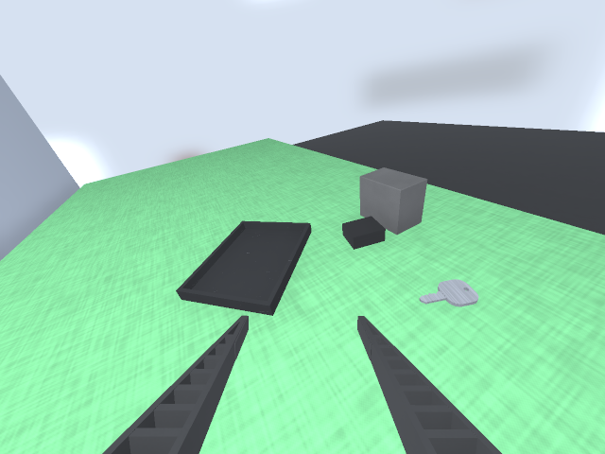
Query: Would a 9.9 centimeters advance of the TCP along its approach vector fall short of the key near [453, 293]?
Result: No.
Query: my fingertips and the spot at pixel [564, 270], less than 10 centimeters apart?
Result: No.
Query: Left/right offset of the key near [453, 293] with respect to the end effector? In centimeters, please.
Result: From here, 12.8 centimeters right.
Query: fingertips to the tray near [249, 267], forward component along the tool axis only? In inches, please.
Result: Estimated 4.8 inches.
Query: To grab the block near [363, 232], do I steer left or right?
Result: Right, as far as I can tell.
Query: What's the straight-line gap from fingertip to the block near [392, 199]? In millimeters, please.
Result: It's 183 millimeters.
